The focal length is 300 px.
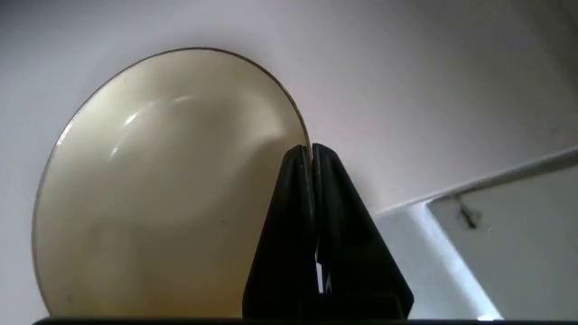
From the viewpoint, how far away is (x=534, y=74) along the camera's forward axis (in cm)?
14.1

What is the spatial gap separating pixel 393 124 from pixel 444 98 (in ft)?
0.092

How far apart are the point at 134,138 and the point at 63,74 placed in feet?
0.293

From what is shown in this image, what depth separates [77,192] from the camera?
0.154 meters

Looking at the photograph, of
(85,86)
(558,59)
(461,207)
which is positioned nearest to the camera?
(558,59)

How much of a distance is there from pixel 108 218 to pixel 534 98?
0.726ft

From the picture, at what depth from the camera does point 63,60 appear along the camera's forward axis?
20.5cm

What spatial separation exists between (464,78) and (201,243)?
15.8 cm

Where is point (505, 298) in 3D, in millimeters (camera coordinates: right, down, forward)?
(222, 141, 301)

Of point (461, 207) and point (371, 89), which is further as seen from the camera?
point (461, 207)

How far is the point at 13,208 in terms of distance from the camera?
187mm

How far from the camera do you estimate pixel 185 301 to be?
0.468 ft

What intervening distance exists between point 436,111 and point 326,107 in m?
0.055

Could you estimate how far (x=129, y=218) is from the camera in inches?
6.28

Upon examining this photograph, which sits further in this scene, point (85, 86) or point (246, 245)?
point (85, 86)

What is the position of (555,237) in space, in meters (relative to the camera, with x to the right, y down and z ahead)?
(0.169, 0.048, 0.186)

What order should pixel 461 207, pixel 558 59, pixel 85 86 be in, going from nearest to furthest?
pixel 558 59 → pixel 85 86 → pixel 461 207

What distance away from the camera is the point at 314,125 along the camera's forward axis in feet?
0.524

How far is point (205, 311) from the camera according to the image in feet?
0.455

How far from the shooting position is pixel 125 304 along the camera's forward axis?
0.141 meters

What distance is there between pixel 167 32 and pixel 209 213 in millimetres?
124

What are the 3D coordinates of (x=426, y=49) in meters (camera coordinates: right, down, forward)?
(0.073, -0.059, 0.155)
